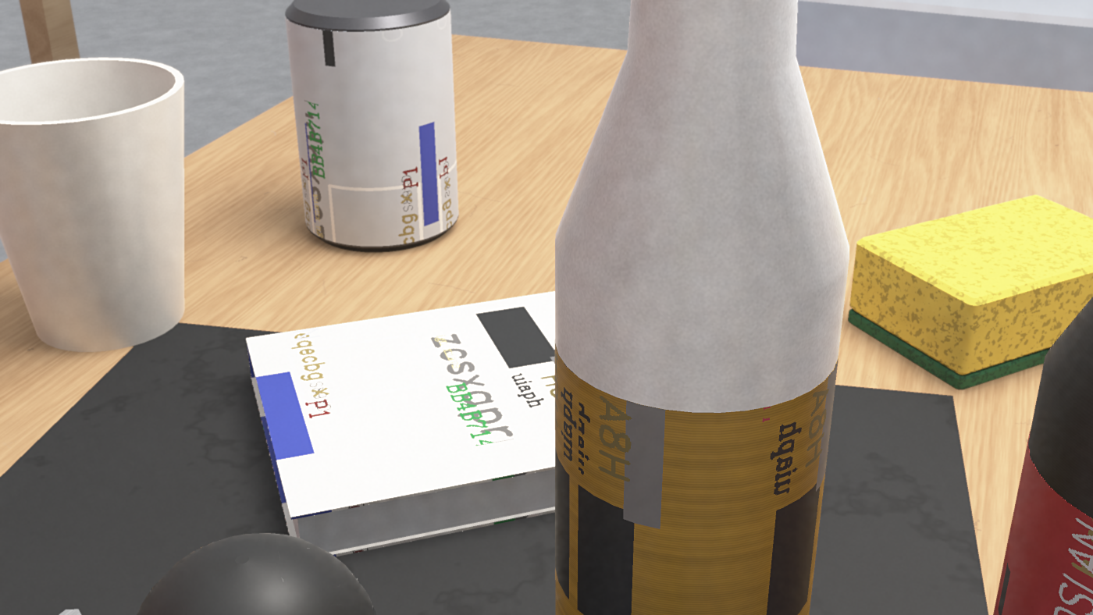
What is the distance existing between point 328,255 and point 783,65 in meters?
0.383

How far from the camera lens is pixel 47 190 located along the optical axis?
0.462 m

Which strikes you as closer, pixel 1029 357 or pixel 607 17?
pixel 1029 357

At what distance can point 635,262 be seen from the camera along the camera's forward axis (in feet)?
0.773

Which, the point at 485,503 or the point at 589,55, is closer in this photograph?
the point at 485,503

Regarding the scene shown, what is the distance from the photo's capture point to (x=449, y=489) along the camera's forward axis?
391 mm

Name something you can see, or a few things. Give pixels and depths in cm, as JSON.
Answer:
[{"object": "cup", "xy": [94, 198], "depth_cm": 46.8}, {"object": "can", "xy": [375, 120], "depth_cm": 55.5}]

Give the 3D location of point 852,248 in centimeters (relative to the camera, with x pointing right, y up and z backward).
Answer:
(14.3, 2.8, -58.9)

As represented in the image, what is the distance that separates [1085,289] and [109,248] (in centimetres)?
37.4

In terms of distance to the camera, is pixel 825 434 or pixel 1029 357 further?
pixel 1029 357

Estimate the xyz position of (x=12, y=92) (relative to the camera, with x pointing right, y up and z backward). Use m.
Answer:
(-0.215, 0.087, -0.508)

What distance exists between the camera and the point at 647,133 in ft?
0.764

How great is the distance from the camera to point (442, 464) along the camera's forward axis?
40.0 cm

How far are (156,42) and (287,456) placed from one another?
3299 millimetres

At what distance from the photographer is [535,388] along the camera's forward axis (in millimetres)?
442

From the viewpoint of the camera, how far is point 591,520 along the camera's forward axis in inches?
10.50

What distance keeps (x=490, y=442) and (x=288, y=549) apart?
122mm

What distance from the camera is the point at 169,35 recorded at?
3.521 meters
